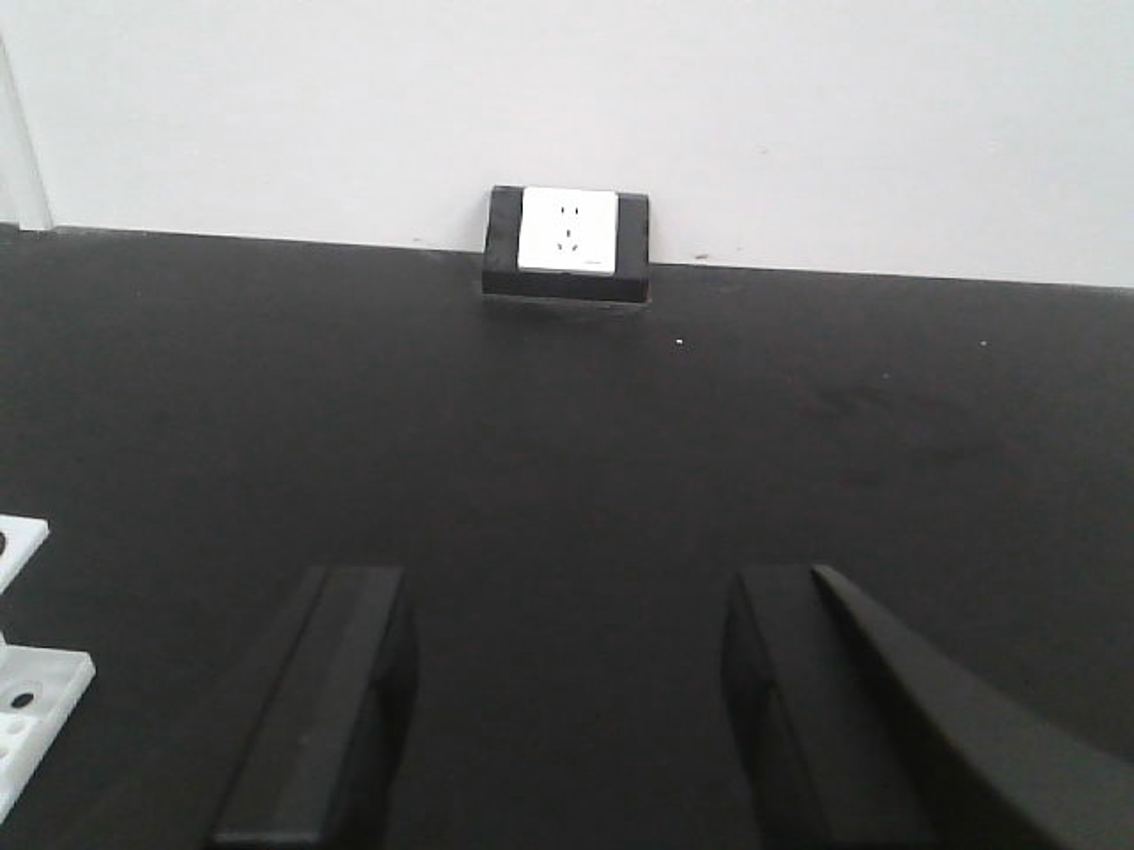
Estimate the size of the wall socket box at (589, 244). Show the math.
Physical size ≈ 14.4 cm
Edge pixels: (486, 239), (647, 248)
Size in pixels = √((647 − 486)² + (248 − 239)²) = 161 px
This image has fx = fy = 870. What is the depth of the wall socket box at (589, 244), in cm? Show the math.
Distance from the camera = focal length × physical size ÷ size in pixels = 870 × 14.4 ÷ 161 = 77.8 cm
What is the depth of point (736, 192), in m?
0.810
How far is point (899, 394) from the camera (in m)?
0.667
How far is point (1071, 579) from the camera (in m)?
0.507
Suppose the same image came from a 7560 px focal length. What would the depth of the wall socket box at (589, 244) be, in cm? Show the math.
Distance from the camera = focal length × physical size ÷ size in pixels = 7560 × 14.4 ÷ 161 = 676.2 cm
